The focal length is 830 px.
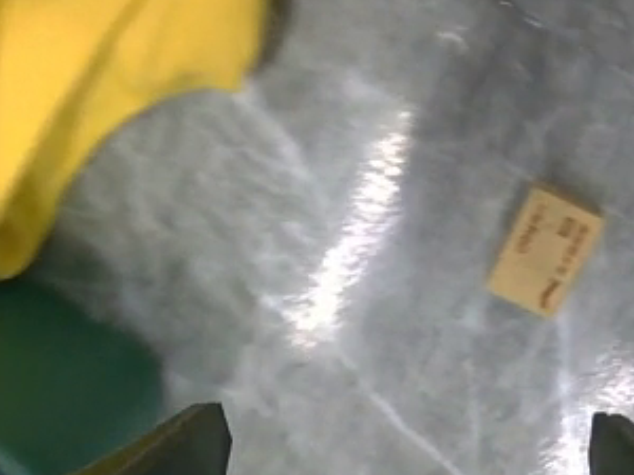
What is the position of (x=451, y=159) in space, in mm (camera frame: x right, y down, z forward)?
(38, -22, 235)

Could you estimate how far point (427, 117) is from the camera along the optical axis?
0.768ft

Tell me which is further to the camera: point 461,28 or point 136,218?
point 136,218

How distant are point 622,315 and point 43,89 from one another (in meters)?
0.169

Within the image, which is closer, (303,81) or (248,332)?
(303,81)

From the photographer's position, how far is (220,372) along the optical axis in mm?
273

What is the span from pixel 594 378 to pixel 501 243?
51 millimetres

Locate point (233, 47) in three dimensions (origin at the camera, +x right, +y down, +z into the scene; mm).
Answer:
(-20, -48, 223)

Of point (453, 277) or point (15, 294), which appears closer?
point (453, 277)

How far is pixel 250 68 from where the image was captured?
0.799 feet

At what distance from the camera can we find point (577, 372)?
0.242 metres

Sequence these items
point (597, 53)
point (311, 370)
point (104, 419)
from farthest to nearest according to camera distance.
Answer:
1. point (311, 370)
2. point (104, 419)
3. point (597, 53)

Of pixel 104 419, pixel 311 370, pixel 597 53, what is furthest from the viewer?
pixel 311 370

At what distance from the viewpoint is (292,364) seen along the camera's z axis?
10.46 inches

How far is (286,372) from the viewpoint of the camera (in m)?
0.267

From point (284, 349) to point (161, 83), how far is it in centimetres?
8.8

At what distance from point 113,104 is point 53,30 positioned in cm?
2.5

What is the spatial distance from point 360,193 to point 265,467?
0.333 ft

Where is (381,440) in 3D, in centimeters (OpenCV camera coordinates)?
(2.1, 6.6, 26.5)

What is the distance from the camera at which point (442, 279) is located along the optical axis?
9.67 inches

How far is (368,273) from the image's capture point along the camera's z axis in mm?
251

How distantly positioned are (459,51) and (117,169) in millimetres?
108

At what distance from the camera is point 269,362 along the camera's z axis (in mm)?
268
